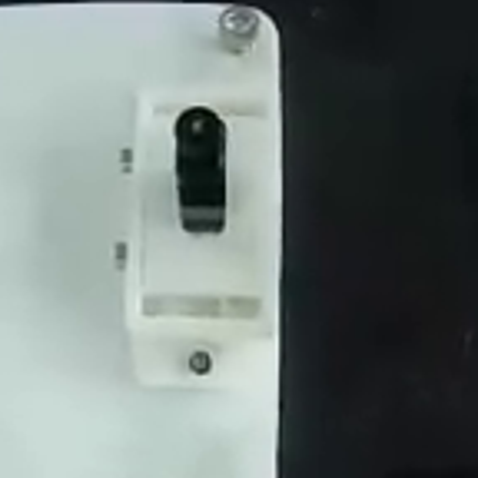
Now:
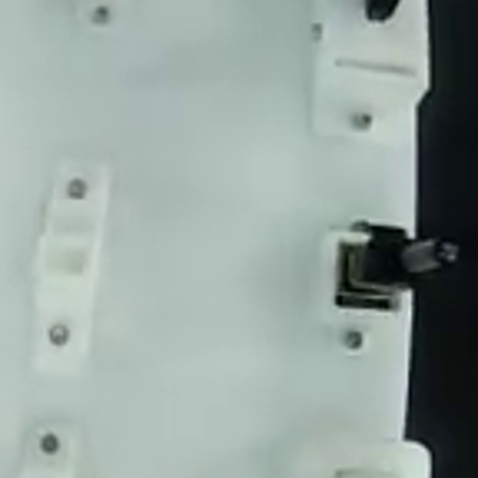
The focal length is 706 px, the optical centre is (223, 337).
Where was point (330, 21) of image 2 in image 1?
[137, 239]
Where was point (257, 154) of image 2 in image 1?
[63, 416]
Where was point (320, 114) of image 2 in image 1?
[141, 359]
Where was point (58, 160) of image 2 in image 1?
out of view
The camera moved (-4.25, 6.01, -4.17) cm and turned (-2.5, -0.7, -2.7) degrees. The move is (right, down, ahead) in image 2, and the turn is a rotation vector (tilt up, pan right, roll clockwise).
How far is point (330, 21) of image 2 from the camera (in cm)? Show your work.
Same point in image 1: (137, 239)
Lens distortion: too large to triangulate
Depth by eye ≈ 17.4 cm
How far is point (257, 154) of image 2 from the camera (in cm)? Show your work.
Same point in image 1: (63, 416)
Lens distortion: too large to triangulate
Depth by eye ≈ 19.1 cm
